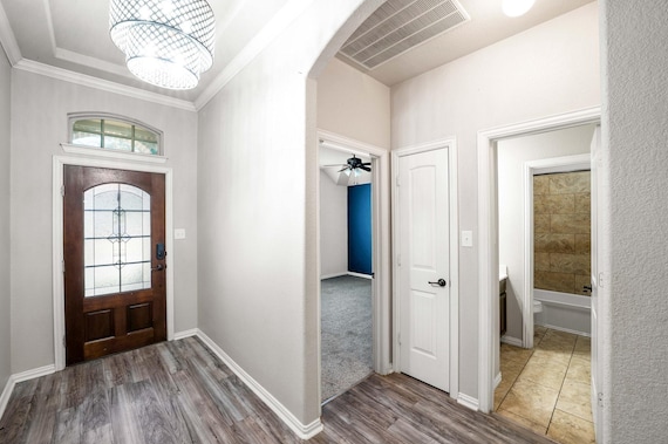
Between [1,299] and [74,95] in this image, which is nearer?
[1,299]

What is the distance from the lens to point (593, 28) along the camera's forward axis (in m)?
1.83

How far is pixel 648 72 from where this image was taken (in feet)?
2.50

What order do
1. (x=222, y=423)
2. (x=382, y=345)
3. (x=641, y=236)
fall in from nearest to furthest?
(x=641, y=236)
(x=222, y=423)
(x=382, y=345)

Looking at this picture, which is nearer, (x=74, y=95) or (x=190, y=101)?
(x=74, y=95)

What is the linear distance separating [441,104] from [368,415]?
8.48 feet

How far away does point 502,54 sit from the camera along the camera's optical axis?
2.19 meters

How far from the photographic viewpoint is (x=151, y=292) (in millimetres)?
3102

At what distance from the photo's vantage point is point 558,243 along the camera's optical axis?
4.11m

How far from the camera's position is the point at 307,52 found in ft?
6.04

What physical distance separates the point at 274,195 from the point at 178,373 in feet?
6.53

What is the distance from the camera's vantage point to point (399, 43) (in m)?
2.20

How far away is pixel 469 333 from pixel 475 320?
0.40 feet

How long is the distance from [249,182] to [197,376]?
6.17 feet

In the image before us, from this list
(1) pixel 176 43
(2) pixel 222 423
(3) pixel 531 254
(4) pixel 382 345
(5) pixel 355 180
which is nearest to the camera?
(1) pixel 176 43

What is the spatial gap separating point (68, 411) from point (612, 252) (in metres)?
3.31

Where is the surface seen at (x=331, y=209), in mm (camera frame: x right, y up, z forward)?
(-126, 344, 7722)

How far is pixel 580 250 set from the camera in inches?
155

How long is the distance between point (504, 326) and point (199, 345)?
368cm

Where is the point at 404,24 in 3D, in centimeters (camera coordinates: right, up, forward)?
(48, 137, 200)

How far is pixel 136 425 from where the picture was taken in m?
1.84

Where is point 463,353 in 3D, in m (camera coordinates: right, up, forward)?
(1.04, -1.07, 2.28)
